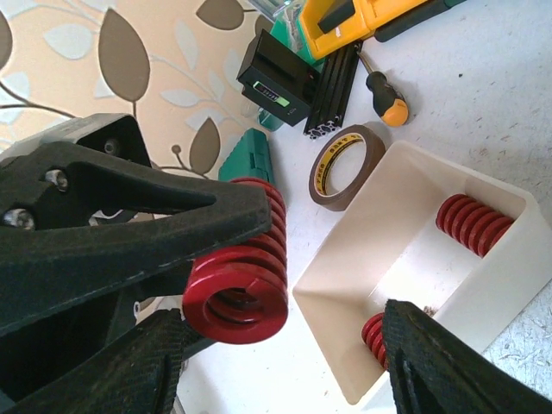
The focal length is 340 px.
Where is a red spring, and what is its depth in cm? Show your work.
Position in the image: (472, 223)
Edge pixels: (459, 241), (483, 204)
Span in the image = √((483 − 459)² + (241 − 204)²) = 44 px
Physical span ≈ 2.8 cm
Distance from the camera = focal length × physical span ÷ span in the image = 340 × 2.8 ÷ 44 = 21.6 cm
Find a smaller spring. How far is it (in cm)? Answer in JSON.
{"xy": [373, 336], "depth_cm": 23.6}
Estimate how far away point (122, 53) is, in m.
0.568
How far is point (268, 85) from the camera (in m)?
0.487
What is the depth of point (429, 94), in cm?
33.2
